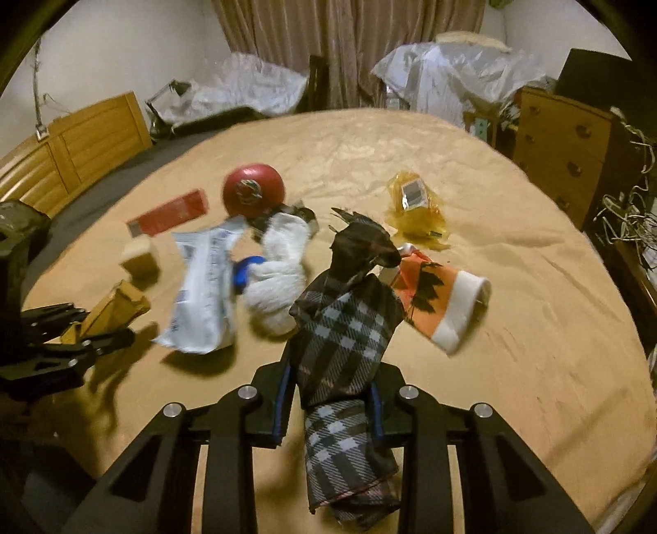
Is distance camera to the point at column 354, row 249 smaller than 5 centimetres?
nope
How far is the point at column 437, row 370 to the point at column 355, row 360 (centimeters)?
7.4 centimetres
How far away does the point at column 343, row 181 sit from the point where this was shot (centimeters)?
34.0 centimetres
What depth would a depth sensor at the camera report for the point at column 179, row 136 (centimeters)?
125.9 centimetres
What's the camera's distance to the point at column 136, row 271 (centimeters)?
21.0 centimetres
The point at column 437, row 370 or the point at column 352, row 260: which one is farther away from the camera?
the point at column 437, row 370
